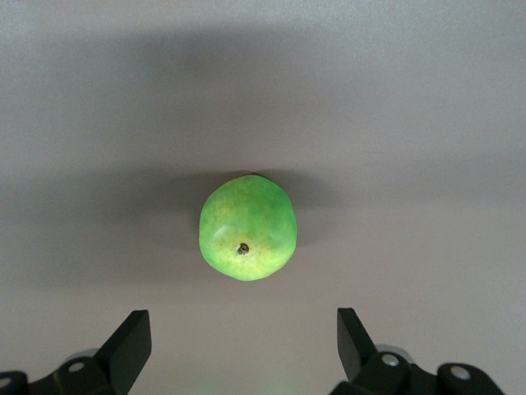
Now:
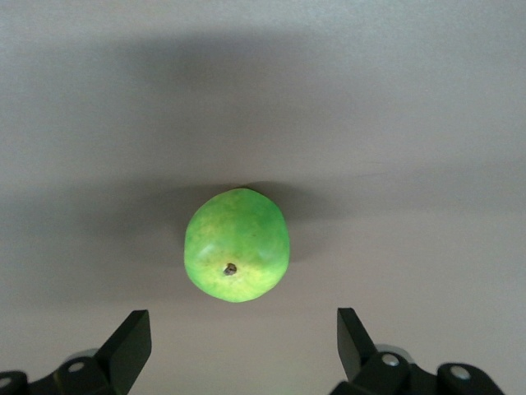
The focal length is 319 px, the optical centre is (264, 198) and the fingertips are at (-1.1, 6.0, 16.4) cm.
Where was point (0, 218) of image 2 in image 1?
[21, 202]
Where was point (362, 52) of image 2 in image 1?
[369, 48]
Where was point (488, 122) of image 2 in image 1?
[485, 115]
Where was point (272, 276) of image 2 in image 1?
[281, 256]
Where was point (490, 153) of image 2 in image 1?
[486, 145]
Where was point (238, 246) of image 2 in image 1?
[251, 227]
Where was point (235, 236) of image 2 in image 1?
[248, 218]
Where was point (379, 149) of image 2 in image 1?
[381, 140]
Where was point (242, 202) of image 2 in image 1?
[254, 187]
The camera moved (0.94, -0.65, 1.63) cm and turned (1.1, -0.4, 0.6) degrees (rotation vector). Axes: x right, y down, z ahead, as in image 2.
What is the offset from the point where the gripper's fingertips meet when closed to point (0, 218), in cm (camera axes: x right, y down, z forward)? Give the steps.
Match in image 1: (21, 202)
Lens distortion: small
Without the rotation = (21, 202) rotated by (-1.1, 0.4, -0.6) degrees = (24, 211)
Disparity in x = 24 - 0 = 24 px
Pixels from centre = 24 - 264 = -240 px
Depth = (focal length × move right - pixels from centre × move ahead) / disparity = (319 × 0.94 - (-240) × 1.63) / 24 = (299.86 - (-391.2)) / 24 = 691.06 / 24 = 28.8 cm
Right of the camera ≈ -24.2 cm
Down from the camera ≈ 1.8 cm
Offset = (right, down, depth) - fingertips = (-24.2, 1.8, 28.8) - (-1.1, 6.0, 16.4) = (-23.1, -4.2, 12.4) cm
Is that point where the fingertips would close? no
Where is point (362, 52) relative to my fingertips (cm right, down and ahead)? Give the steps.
Match in image 1: (369, 48)
Lens distortion: small
Without the rotation = (369, 48) rotated by (-1.1, 0.4, -0.6) degrees = (369, 54)
Disparity in x = 369 - 362 = 7 px, too small to triangulate
Estimated depth ≈ 20.8 cm
Right of the camera = (x - centre x) × depth / focal length = (362 - 264) × 20.8 / 319 = 6.4 cm
Down from the camera = (y - centre y) × depth / focal length = (52 - 198) × 20.8 / 319 = -9.5 cm
Offset = (right, down, depth) - fingertips = (6.4, -9.5, 20.8) - (-1.1, 6.0, 16.4) = (7.5, -15.5, 4.4) cm
Is that point where the fingertips would close? no
